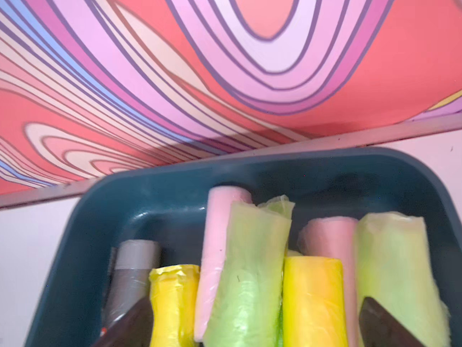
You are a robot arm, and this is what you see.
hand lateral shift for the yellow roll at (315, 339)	0.038 m to the right
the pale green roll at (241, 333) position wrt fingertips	0.010 m to the left, 0.074 m down, 0.038 m forward
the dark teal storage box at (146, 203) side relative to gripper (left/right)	Left
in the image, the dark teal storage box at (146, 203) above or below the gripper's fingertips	Above
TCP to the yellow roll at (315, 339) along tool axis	0.032 m
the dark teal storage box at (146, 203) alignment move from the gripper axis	0.137 m to the left, 0.076 m down
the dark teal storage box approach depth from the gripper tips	0.188 m
